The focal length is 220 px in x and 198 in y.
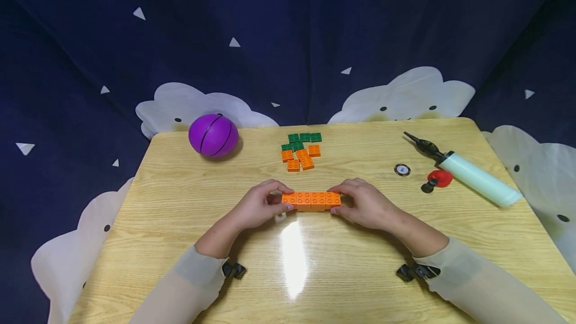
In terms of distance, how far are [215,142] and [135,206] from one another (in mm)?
289

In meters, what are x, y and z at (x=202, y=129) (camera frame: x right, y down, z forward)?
(-0.211, -0.092, 0.548)

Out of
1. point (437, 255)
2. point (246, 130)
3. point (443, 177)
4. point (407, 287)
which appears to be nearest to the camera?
point (437, 255)

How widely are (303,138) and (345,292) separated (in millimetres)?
425

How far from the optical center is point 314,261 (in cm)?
45.6

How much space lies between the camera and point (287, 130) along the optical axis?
66.6 centimetres

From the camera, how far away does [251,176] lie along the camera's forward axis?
590 mm

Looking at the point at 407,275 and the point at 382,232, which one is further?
the point at 382,232

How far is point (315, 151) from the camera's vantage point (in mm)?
594

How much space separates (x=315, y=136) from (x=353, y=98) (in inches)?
6.10

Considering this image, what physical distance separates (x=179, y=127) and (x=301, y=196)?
48.0cm

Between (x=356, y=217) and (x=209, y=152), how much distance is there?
39.4 centimetres

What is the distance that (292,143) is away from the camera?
24.61 inches

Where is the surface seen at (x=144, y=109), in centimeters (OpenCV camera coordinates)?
(-40.6, -16.9, 62.2)

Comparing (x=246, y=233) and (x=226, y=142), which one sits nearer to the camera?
(x=246, y=233)

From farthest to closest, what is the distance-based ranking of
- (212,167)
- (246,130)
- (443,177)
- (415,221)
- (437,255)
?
(246,130) > (212,167) > (443,177) > (415,221) > (437,255)

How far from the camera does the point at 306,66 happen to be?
1.521ft

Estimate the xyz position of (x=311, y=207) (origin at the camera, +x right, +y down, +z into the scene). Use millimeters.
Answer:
(58, 114, 484)

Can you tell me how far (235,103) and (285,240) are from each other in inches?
16.56

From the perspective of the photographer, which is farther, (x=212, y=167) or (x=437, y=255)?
(x=212, y=167)

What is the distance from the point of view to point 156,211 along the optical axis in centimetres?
55.8

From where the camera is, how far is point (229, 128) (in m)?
0.564

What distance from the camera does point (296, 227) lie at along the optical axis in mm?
499
